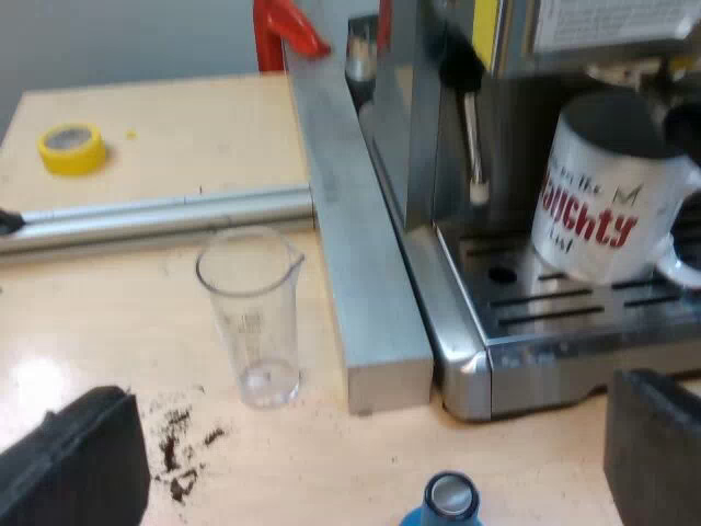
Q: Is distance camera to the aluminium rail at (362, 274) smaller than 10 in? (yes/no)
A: No
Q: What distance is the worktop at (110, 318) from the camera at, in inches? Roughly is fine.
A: I'd say 19 in.
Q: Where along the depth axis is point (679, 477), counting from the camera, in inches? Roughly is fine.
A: Approximately 4 in.
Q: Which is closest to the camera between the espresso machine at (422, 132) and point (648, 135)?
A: Point (648, 135) is closer.
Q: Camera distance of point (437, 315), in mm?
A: Depth: 408 mm.
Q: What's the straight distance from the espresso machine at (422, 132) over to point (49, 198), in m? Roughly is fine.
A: Close to 0.35 m.
